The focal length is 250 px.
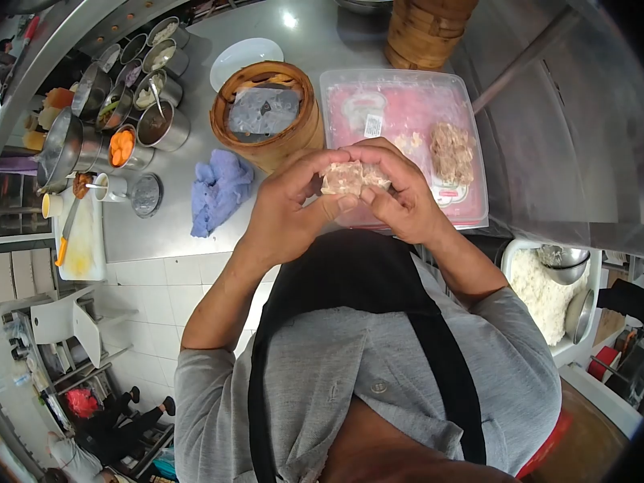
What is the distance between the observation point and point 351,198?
9.04 inches

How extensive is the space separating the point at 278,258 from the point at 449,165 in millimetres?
346

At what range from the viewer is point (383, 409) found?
0.142 m

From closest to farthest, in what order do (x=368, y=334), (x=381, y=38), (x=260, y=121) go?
(x=368, y=334) < (x=260, y=121) < (x=381, y=38)

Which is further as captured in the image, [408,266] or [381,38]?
[381,38]

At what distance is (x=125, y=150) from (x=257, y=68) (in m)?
0.425

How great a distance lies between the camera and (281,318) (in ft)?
0.813

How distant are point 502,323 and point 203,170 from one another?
589 millimetres

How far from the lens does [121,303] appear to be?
1430mm

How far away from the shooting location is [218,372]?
245mm

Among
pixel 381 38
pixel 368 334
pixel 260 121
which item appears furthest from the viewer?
pixel 381 38

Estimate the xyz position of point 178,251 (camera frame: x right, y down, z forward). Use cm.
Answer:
(-34.5, 2.3, 52.4)

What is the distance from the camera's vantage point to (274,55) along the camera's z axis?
0.452m

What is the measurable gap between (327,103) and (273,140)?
0.719ft

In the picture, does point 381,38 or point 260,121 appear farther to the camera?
point 381,38

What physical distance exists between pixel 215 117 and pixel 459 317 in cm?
38.6

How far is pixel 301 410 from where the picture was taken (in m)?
0.149

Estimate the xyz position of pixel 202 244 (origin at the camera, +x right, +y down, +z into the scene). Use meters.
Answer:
(-0.273, 0.006, 0.524)

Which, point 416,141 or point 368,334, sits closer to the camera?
point 368,334

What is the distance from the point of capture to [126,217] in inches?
20.89

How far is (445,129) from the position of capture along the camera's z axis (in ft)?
1.246

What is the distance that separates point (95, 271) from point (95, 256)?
0.166 feet

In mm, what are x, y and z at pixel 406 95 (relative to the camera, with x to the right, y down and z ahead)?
(179, -296, 423)
